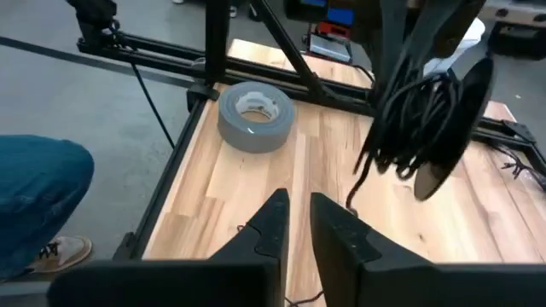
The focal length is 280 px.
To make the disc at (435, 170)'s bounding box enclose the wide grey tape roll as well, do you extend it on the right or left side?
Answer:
left
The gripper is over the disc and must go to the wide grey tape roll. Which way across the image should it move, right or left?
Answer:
left
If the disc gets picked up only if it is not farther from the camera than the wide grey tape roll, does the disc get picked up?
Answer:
yes
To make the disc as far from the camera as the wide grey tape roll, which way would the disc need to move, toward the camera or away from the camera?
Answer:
away from the camera
